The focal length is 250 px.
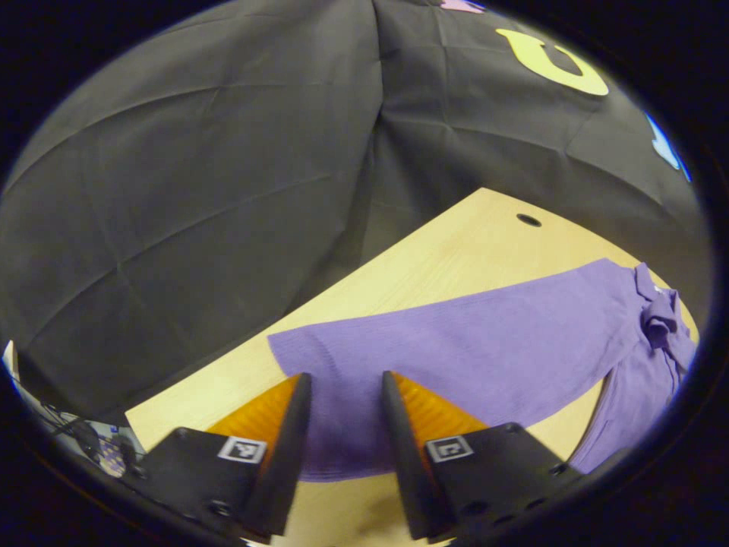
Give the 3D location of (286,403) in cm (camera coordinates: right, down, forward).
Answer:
(-3.6, 7.1, 9.7)

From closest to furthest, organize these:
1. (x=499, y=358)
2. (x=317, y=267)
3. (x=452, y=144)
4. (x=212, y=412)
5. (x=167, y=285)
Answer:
(x=212, y=412), (x=499, y=358), (x=167, y=285), (x=452, y=144), (x=317, y=267)

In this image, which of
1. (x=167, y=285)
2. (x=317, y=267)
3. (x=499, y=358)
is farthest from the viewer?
(x=317, y=267)

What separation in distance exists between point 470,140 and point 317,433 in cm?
81.6

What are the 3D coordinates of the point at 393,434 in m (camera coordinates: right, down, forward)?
(0.013, 0.072, 0.077)

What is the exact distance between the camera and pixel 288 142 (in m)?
0.589

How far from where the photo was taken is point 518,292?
0.222 m

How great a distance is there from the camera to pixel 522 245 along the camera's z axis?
0.314m

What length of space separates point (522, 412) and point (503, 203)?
50.6cm

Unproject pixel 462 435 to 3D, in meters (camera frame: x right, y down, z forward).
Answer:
(0.037, 0.065, 0.063)

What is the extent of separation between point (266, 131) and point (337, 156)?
26.8 centimetres

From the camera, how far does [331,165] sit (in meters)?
0.729

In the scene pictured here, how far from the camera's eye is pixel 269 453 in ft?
0.190

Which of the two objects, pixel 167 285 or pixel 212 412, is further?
pixel 167 285

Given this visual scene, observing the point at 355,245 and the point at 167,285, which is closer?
the point at 167,285

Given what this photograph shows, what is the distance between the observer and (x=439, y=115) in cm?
60.3

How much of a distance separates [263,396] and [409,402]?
0.241 feet

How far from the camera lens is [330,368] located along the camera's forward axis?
14.7cm

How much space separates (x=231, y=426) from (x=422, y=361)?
0.130 meters

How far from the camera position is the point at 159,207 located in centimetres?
41.8

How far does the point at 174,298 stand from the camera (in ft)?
1.740

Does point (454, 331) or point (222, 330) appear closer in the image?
point (454, 331)

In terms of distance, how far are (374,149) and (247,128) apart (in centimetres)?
50.6
